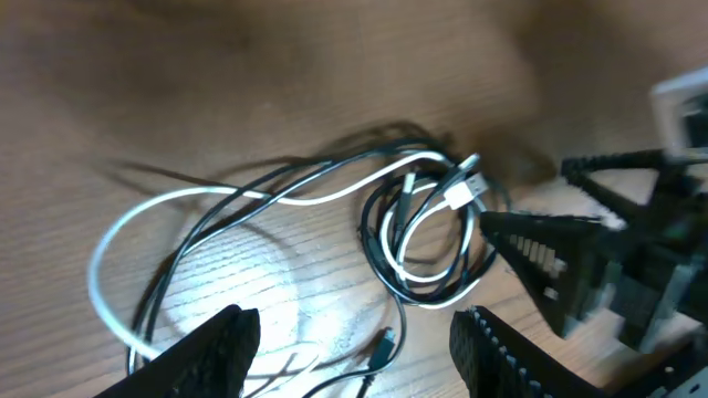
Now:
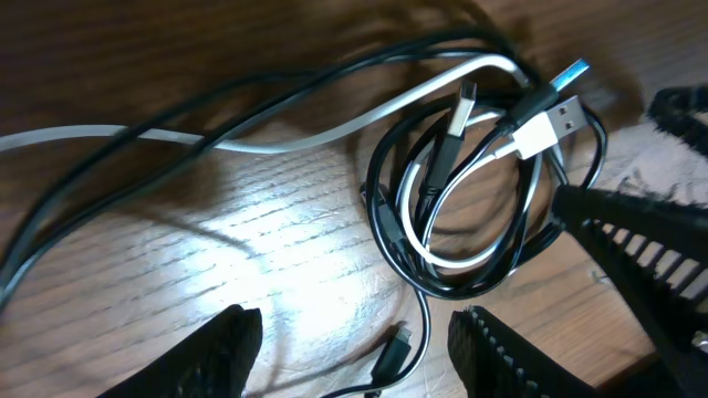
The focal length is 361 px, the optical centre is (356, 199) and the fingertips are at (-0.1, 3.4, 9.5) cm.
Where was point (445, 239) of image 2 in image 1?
[415, 267]
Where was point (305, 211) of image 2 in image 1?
[324, 242]
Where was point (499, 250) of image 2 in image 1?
[451, 270]
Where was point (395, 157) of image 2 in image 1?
[378, 211]
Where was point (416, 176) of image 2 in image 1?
[390, 220]
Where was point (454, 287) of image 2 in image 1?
[422, 300]
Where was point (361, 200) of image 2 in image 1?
[358, 236]
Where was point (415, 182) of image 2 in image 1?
[390, 224]
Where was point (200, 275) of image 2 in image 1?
[259, 280]
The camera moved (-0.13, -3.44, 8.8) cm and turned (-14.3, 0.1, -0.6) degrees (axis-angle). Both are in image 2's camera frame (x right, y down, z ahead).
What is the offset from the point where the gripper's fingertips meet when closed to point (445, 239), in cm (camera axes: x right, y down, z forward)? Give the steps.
Match in image 1: (415, 267)
Lens distortion: small
Corrected for the turn = (415, 267) rotated by (14.3, -0.1, 0.6) degrees = (413, 177)
Shift in y = 177 - 239 = -62 px
Pixels from centre = 177 - 199 = -22 px
Depth = (focal length * move down - pixels from centre * move ahead) / shift = (361 * (-3.44) - (-22) * 8.8) / (-62) = (-1241.84 - (-193.6)) / (-62) = -1048.24 / (-62) = 16.9 cm
Right of the camera = (x - centre x) * depth / focal length = (445 - 356) * 16.9 / 361 = 4.2 cm
Down from the camera = (y - centre y) * depth / focal length = (239 - 199) * 16.9 / 361 = 1.9 cm
From the fingertips = (right, down, depth) - fingertips = (4.2, 1.9, 16.9) - (-0.1, 3.4, 9.5) = (4.3, -1.5, 7.4) cm
Would closing now pinch that exact spot? no
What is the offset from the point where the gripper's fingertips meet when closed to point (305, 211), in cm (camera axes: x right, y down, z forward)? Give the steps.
Match in image 1: (324, 242)
Lens distortion: small
Corrected for the turn = (324, 242) rotated by (14.3, -0.1, 0.6) degrees = (323, 151)
Shift in y = 151 - 211 = -60 px
Pixels from centre = 151 - 199 = -48 px
Depth = (focal length * move down - pixels from centre * move ahead) / shift = (361 * (-3.44) - (-48) * 8.8) / (-60) = (-1241.84 - (-422.4)) / (-60) = -819.44 / (-60) = 13.7 cm
Right of the camera = (x - centre x) * depth / focal length = (305 - 356) * 13.7 / 361 = -1.9 cm
Down from the camera = (y - centre y) * depth / focal length = (211 - 199) * 13.7 / 361 = 0.5 cm
From the fingertips = (right, down, depth) - fingertips = (-1.9, 0.5, 13.7) - (-0.1, 3.4, 9.5) = (-1.8, -2.9, 4.2) cm
Would closing now pinch that exact spot? no
